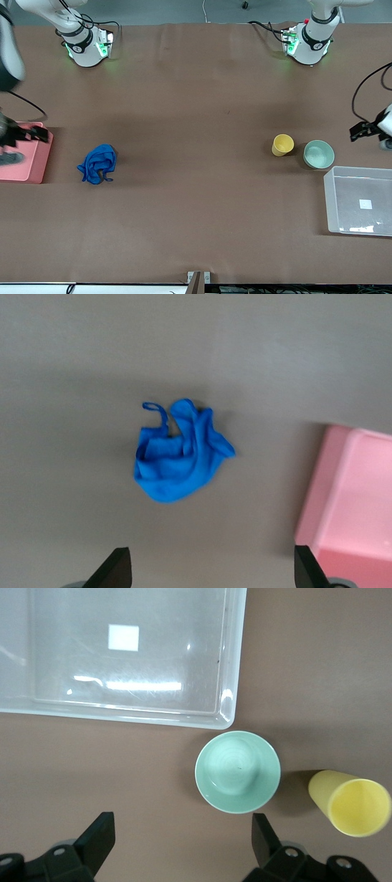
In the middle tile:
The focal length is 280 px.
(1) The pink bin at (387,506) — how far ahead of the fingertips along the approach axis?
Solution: 29.1 centimetres
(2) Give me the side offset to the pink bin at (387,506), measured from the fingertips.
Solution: 27.7 centimetres right
